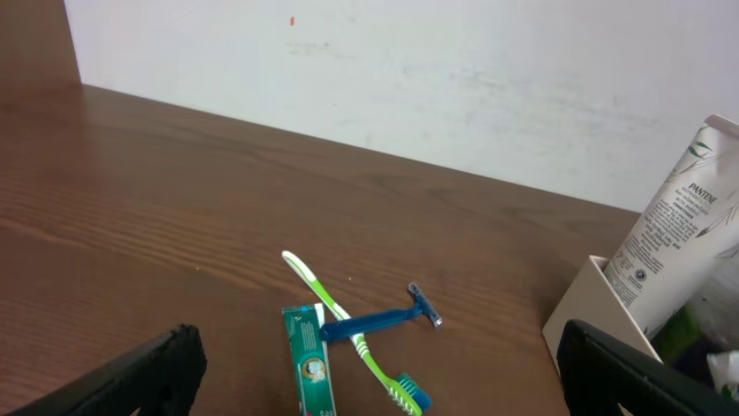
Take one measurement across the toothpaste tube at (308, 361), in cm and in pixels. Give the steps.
Physical size ≈ 2.4 cm
Endpoints: (293, 364), (327, 359)
Apparent size = sqrt((327 - 293)^2 + (364 - 359)^2) = 34 px
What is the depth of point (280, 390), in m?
0.257
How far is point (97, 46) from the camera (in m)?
0.612
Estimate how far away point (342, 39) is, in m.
0.550
